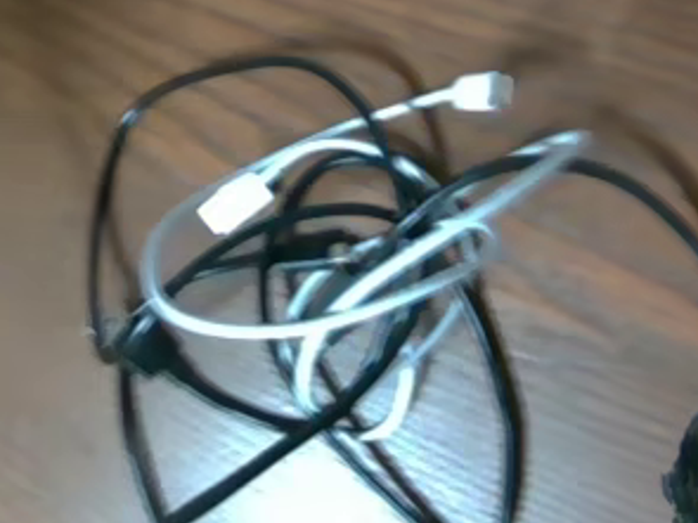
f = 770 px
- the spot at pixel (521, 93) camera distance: 246 mm
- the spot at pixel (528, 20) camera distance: 243 mm
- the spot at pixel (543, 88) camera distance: 243 mm
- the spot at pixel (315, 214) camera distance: 268 mm
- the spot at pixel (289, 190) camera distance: 273 mm
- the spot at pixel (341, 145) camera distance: 264 mm
